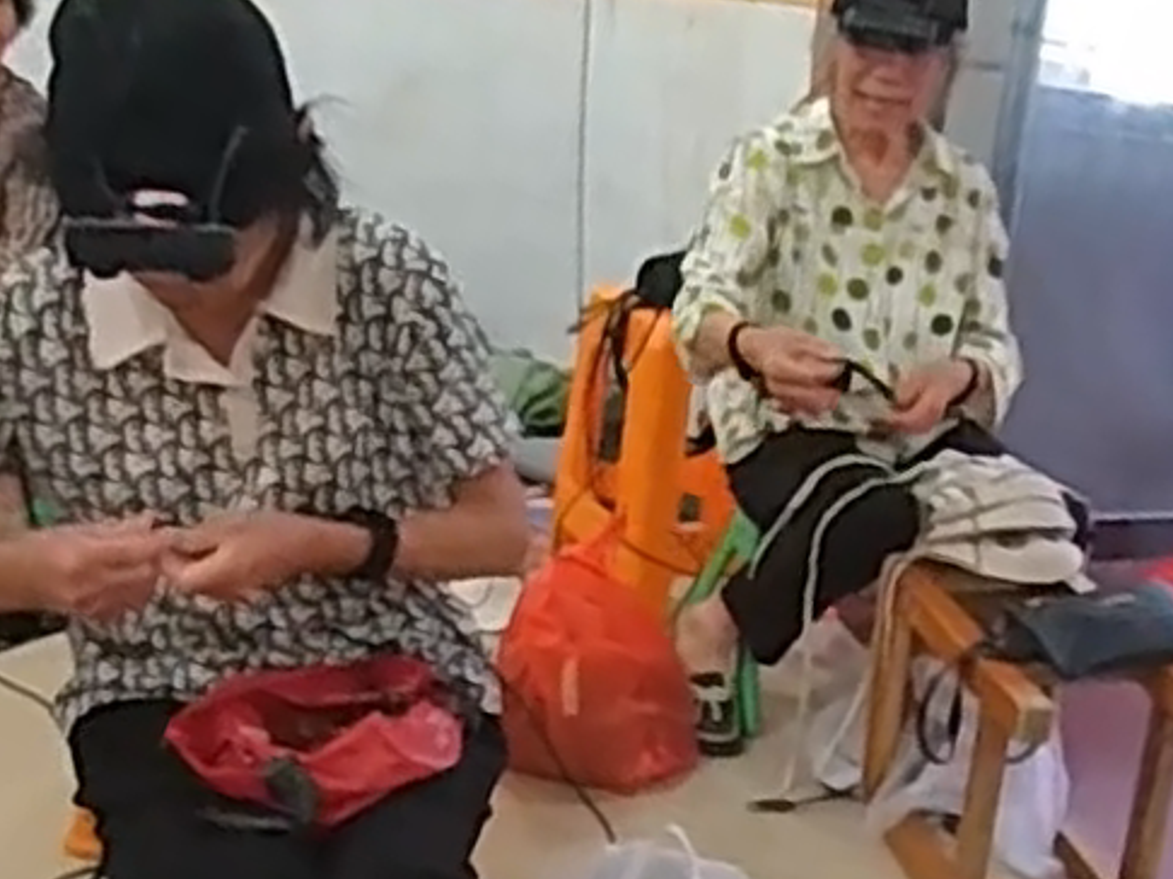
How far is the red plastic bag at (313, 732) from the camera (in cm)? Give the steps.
Edge pixels: (179, 760), (464, 724)
Physical span ≈ 21.5 cm
Apparent span = √((464 − 179)² + (760 − 724)²) = 287 px
Focal length ≈ 1580 px
Distance = focal length × physical span ÷ apparent span = 1580 × 21.5 ÷ 287 = 118.4 cm
